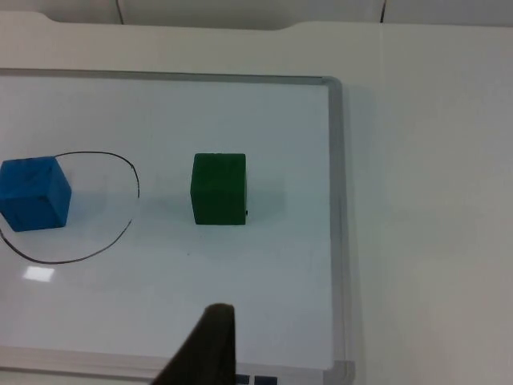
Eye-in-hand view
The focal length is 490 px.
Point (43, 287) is 0 in above the table.
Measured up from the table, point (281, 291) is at 0 in.
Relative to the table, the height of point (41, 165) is 2 in.
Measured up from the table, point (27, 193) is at 2 in.
